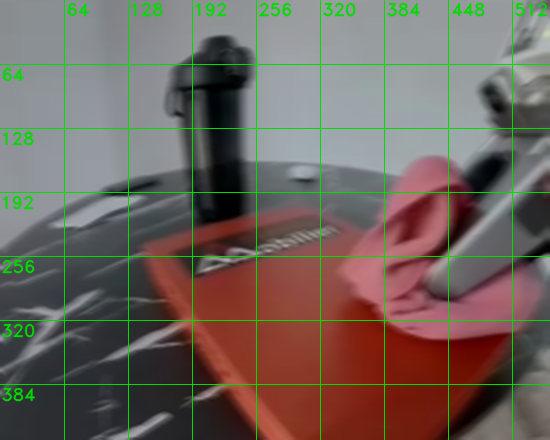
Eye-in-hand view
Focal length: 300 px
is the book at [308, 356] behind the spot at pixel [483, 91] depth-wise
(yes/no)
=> no
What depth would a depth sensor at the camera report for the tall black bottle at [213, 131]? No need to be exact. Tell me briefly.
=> About 38 centimetres from the camera.
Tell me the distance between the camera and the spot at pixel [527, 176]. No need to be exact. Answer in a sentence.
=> It's roughly 11 centimetres from the lens.
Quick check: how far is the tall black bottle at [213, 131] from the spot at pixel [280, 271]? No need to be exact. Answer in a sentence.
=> That's roughly 23 centimetres.
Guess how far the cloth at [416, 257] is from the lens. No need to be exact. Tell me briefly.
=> Roughly 13 centimetres.
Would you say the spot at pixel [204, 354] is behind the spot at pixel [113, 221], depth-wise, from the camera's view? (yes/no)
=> no
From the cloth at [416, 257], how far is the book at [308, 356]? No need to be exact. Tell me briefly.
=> About 7 centimetres, straight-line.
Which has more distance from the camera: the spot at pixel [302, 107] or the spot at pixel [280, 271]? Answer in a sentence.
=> The spot at pixel [302, 107] is more distant.
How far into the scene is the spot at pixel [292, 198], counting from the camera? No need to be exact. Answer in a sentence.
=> I'd say 50 centimetres.
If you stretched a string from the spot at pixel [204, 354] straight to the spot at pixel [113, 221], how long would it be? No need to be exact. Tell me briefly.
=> Straight line: 35 centimetres.
